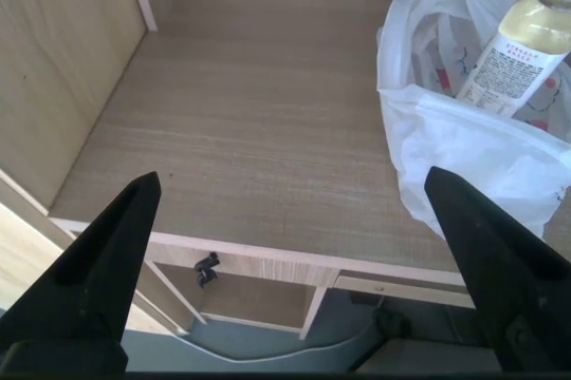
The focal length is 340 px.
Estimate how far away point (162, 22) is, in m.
0.548
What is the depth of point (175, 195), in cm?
38.2
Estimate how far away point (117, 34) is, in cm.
46.6
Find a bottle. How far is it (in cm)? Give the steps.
Location: (541, 26)
Edges: (497, 34), (553, 70)
Span in the image = √((553 − 497)² + (70 − 34)²) = 67 px
Actual span ≈ 6.0 cm
Distance from the camera = focal length × actual span ÷ span in the image = 340 × 6.0 ÷ 67 = 30.4 cm
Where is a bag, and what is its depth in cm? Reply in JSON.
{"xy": [514, 154], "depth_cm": 26.7}
